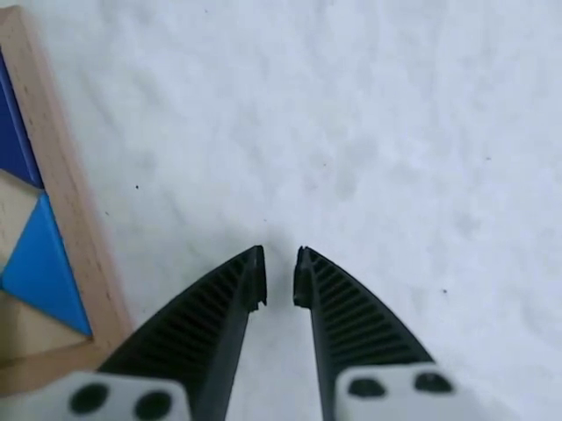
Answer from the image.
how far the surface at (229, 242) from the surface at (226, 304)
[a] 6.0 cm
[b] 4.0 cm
b
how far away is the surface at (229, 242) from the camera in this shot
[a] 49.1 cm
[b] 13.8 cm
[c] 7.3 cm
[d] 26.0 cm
b
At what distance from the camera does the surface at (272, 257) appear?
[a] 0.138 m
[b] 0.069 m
a
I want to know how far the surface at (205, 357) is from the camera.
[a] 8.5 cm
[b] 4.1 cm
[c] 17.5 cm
a
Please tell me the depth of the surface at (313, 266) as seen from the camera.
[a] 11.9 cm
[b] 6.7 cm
a
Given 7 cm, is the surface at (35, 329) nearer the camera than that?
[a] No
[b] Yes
a
